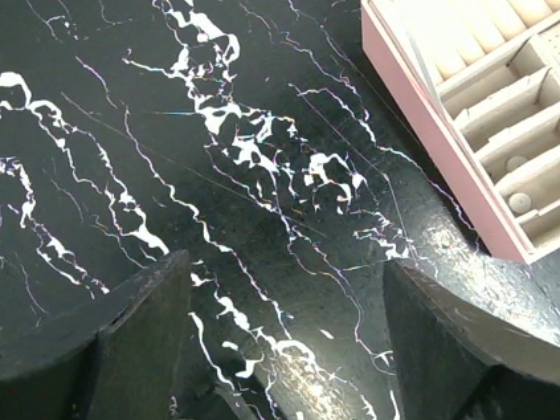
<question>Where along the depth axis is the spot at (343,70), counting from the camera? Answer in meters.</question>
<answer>Roughly 0.365 m</answer>
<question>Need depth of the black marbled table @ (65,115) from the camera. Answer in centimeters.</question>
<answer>Roughly 40.0 cm</answer>
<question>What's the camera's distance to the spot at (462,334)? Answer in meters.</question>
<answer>Roughly 0.087 m</answer>
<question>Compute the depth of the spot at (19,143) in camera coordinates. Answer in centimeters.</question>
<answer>Roughly 40.5 cm</answer>
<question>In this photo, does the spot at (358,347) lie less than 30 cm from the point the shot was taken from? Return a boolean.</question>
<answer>False</answer>
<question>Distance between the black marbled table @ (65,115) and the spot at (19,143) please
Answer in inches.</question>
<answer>Roughly 1.7 in</answer>
